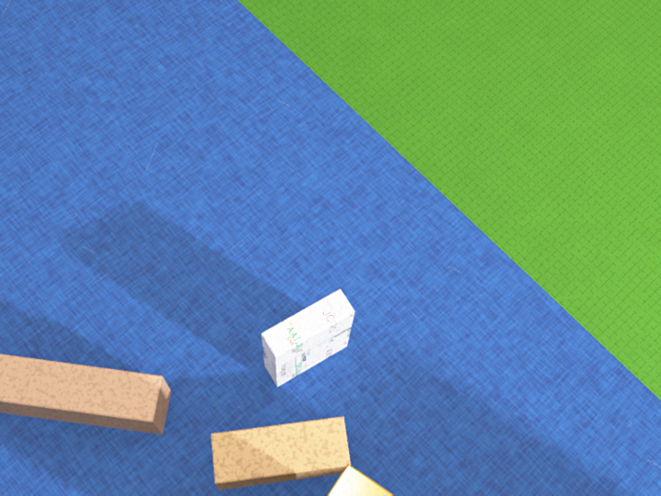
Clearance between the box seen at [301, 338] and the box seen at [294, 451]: 3.0 cm
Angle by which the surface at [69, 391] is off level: 0 degrees
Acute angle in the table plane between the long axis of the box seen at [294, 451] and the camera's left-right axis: 8 degrees
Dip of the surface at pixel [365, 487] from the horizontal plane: 0 degrees
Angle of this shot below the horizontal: 67 degrees
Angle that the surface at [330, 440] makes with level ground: 0 degrees
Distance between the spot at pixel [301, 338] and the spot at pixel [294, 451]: 7.1 cm
